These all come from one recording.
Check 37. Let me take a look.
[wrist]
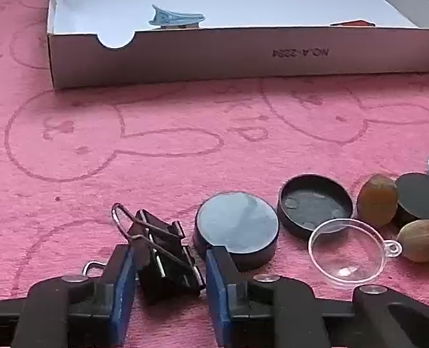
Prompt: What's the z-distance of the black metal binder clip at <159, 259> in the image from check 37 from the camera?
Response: approx. 0.165 m

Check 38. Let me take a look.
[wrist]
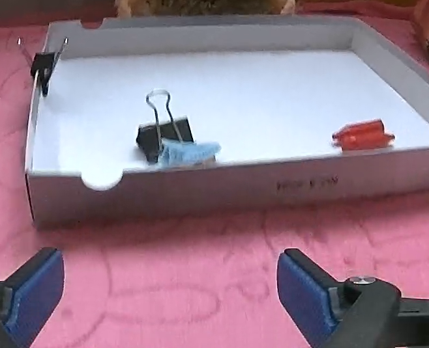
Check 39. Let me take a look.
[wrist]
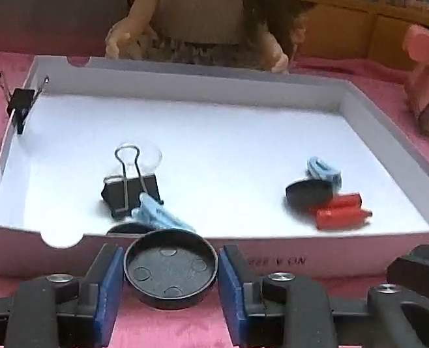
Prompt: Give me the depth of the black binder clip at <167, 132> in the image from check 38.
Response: approx. 0.299 m

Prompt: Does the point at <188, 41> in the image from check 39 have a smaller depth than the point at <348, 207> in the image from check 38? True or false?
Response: false

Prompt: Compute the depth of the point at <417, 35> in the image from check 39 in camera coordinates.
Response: approx. 0.476 m

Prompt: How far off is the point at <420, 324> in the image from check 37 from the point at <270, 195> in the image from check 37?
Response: approx. 0.132 m

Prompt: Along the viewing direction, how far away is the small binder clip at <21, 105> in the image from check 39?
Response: approx. 0.313 m

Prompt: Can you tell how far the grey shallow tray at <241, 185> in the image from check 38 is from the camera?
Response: approx. 0.254 m

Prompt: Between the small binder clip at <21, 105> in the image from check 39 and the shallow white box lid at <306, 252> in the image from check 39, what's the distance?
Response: approx. 0.210 m

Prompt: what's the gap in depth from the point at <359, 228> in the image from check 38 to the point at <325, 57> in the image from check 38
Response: approx. 0.185 m

